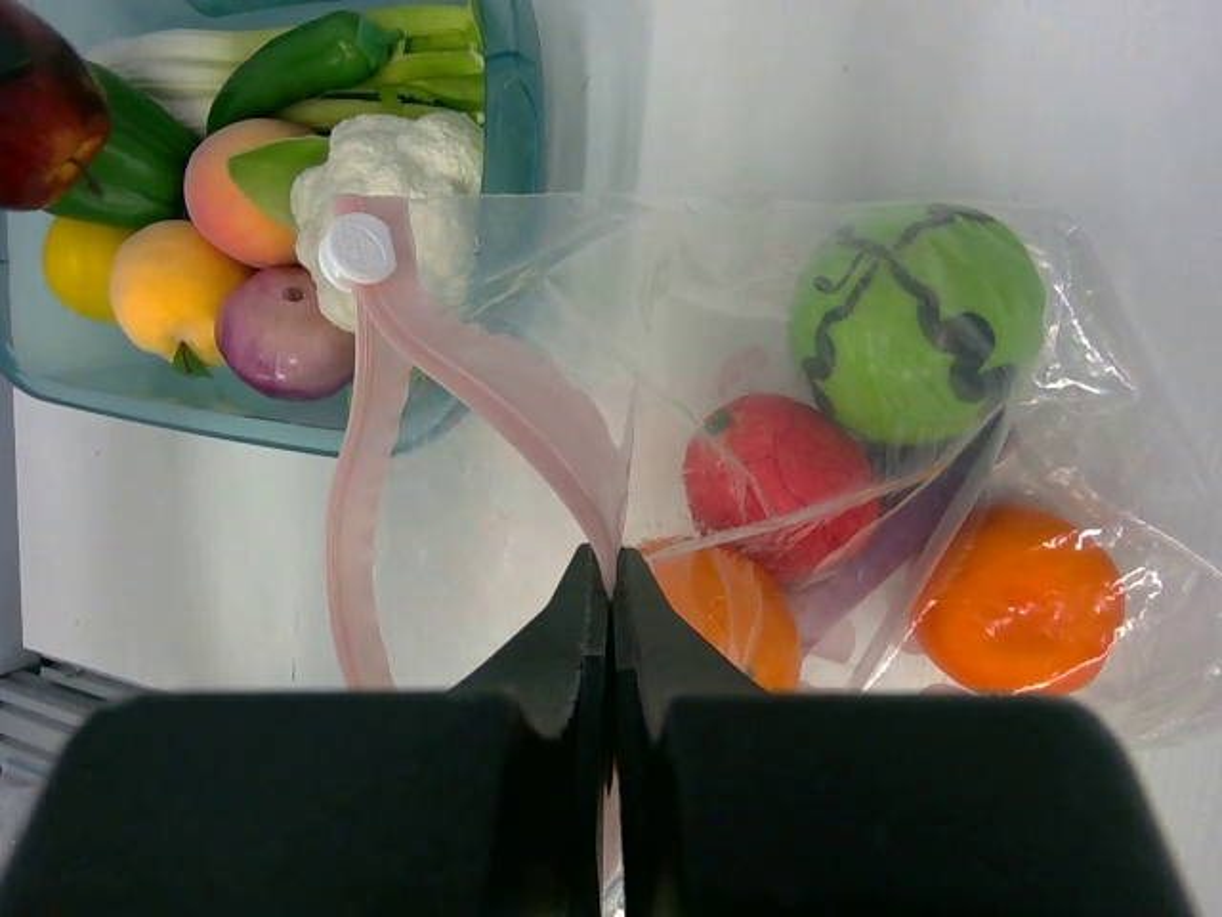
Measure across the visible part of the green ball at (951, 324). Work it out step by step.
Real span ≈ 8.8 cm
Endpoints: (791, 324), (1043, 324)
Span in pixels = 1043 - 791 = 252 px
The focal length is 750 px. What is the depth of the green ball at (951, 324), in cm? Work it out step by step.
Distance from the camera = focal length × real span / span in pixels = 750 × 8.8 / 252 = 26.2 cm
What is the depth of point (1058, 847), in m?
0.030
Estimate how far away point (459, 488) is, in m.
0.422
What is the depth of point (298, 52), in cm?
36.2
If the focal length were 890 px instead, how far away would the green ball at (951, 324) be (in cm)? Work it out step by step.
Distance from the camera = focal length × real span / span in pixels = 890 × 8.8 / 252 = 31.1 cm
